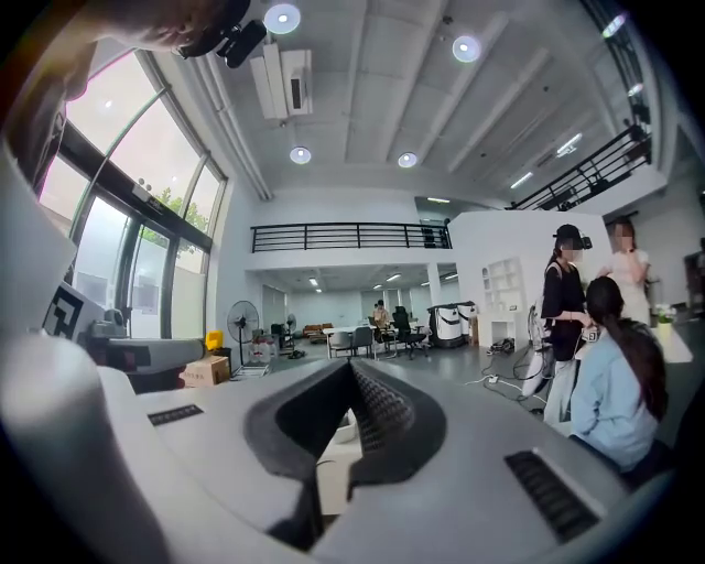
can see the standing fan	Y
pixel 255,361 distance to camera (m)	3.33
